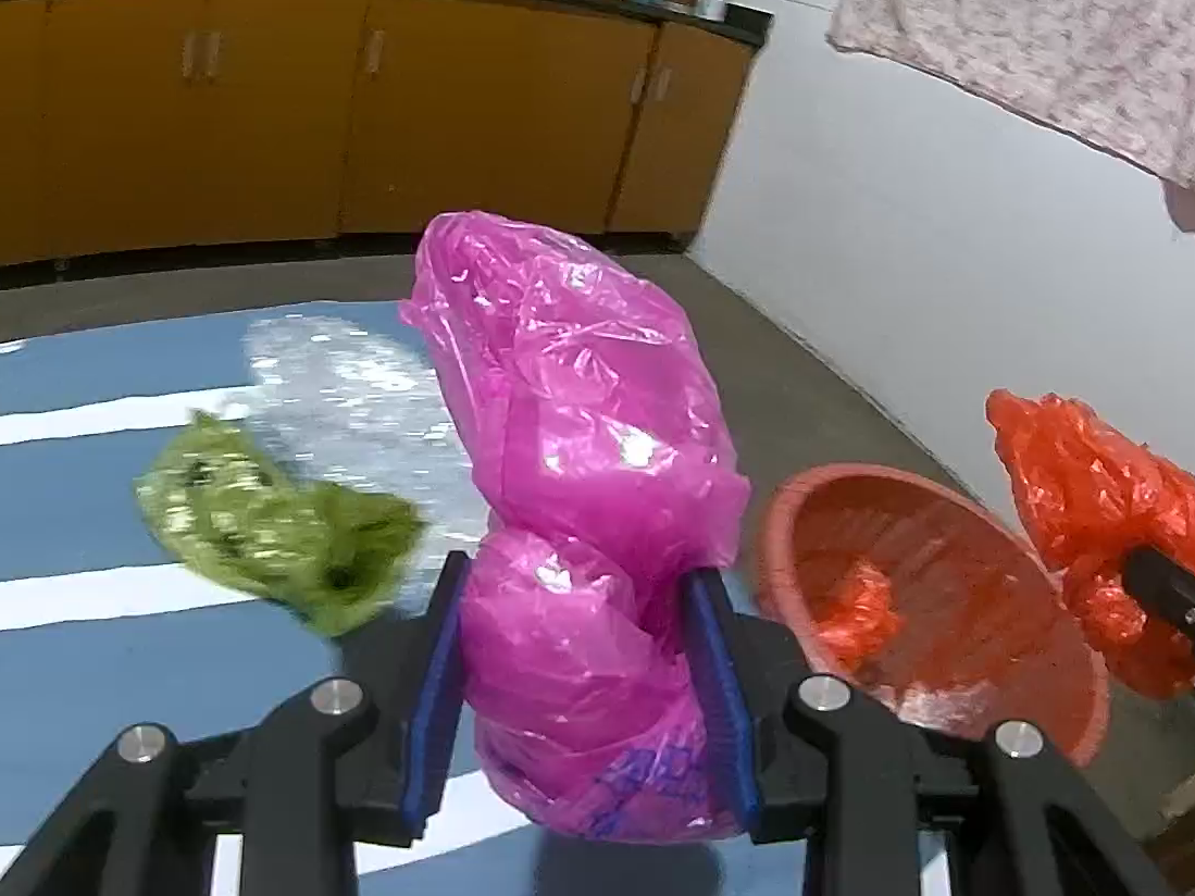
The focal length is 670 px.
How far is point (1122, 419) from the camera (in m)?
1.063
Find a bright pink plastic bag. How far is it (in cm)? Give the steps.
Location: (582, 397)
Opposite edges: (483, 542), (747, 497)
Size in the image = sqrt((747 - 483)^2 + (542 - 497)^2) = 268 px
Real size: about 4.8 cm
Distance from the camera = focal length * real size / size in the image = 670 * 4.8 / 268 = 12.0 cm
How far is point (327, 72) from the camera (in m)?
1.296
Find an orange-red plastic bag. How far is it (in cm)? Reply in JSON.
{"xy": [1095, 495], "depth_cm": 18.9}
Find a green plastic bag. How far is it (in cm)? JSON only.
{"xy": [256, 524], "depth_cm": 26.4}
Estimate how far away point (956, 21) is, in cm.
122.5
